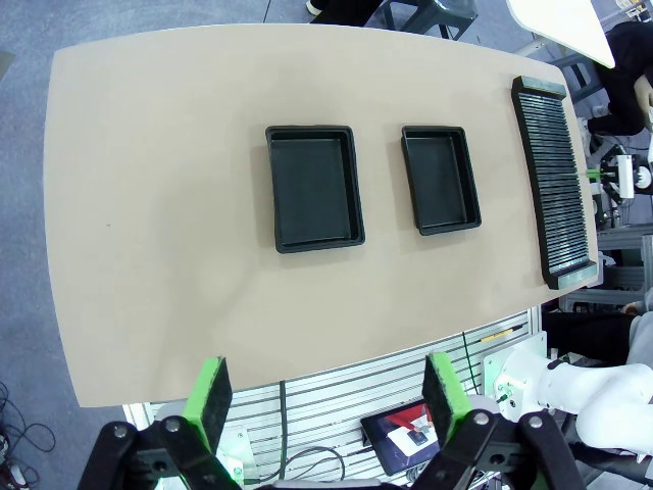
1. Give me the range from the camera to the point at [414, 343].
626 millimetres.
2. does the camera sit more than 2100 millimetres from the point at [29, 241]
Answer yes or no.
No.
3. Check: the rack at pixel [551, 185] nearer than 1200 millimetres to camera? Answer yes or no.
Yes.
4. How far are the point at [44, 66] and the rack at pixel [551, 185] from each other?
1875 millimetres.
